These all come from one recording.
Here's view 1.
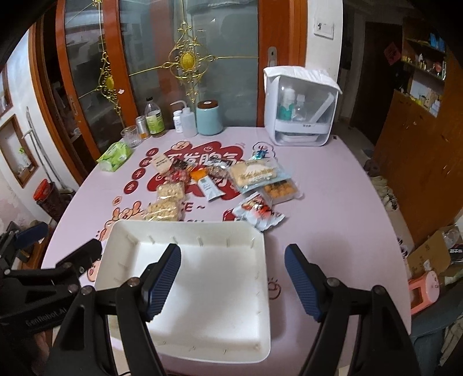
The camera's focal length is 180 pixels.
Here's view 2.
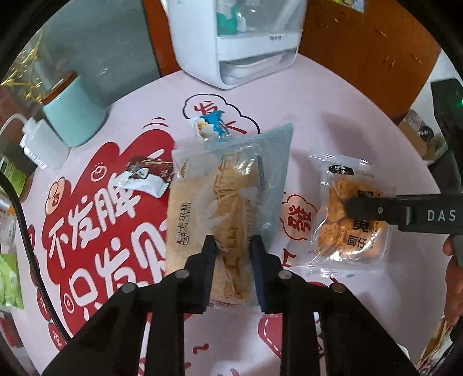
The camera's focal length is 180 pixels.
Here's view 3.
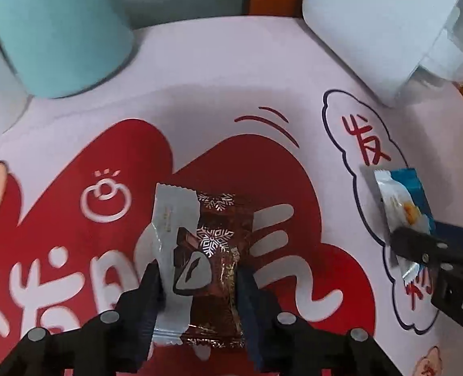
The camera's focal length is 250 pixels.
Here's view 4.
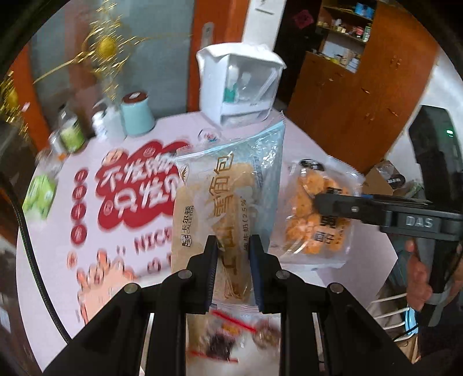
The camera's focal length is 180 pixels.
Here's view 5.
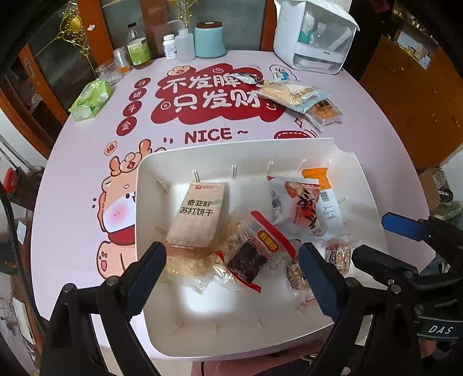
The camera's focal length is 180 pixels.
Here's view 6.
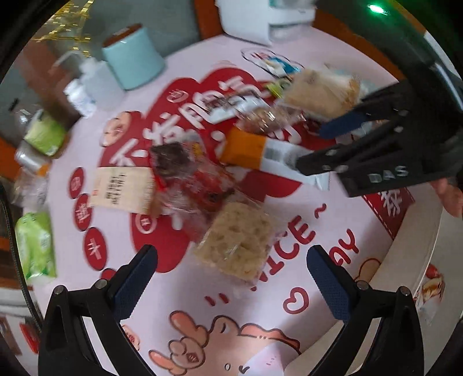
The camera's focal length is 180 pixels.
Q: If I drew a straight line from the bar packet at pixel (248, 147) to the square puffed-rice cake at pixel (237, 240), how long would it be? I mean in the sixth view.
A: Estimated: 10.0 centimeters.
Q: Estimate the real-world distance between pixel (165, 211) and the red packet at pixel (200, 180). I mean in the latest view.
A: I'd say 6.1 centimeters.
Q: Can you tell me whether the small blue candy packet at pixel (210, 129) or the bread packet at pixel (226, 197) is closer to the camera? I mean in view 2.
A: the bread packet
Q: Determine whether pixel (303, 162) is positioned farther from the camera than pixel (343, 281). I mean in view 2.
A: Yep
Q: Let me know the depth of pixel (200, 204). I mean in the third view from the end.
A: The depth is 11.7 centimeters.
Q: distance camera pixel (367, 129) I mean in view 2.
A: Pixel (367, 129) sits about 25.6 centimeters away.
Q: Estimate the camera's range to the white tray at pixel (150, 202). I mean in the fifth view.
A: 22.6 centimeters or so.
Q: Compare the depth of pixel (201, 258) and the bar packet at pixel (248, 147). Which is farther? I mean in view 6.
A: It's the bar packet at pixel (248, 147).
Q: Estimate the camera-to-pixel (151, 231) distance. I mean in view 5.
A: Its depth is about 21.0 centimeters.
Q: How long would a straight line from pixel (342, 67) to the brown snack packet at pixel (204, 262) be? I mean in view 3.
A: Looks like 19.6 centimeters.
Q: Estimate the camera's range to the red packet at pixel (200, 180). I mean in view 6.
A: The depth is 16.8 centimeters.
